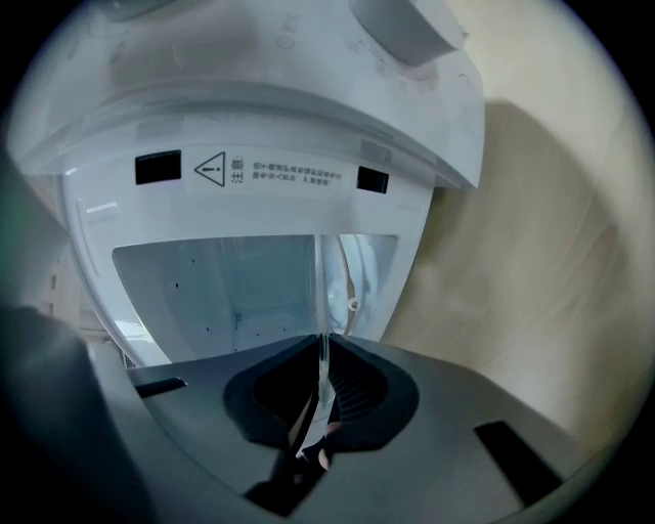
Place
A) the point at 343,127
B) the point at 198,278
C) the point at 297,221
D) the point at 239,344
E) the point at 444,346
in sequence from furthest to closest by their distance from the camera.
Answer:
1. the point at 239,344
2. the point at 198,278
3. the point at 444,346
4. the point at 297,221
5. the point at 343,127

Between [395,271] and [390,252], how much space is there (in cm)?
1.8

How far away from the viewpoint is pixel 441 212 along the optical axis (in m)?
0.123

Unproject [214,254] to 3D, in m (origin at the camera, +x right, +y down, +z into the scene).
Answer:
(-0.212, -0.012, 0.257)

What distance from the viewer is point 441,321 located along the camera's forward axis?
0.419 ft

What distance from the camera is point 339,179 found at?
0.233 ft

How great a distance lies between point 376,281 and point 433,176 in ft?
0.329

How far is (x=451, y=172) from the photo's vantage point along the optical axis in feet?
0.205

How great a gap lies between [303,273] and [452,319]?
0.307m

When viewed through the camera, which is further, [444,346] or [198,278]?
[198,278]

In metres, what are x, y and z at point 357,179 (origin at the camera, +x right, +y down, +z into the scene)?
(0.017, -0.043, 0.075)

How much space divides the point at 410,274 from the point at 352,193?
0.128 m

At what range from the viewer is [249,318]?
1.184ft

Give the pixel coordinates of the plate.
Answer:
(323, 287)

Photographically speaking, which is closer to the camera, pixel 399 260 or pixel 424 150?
pixel 424 150

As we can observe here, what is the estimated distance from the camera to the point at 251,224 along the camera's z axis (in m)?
0.063

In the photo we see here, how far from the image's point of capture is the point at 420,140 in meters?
0.042

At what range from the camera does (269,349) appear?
81 mm
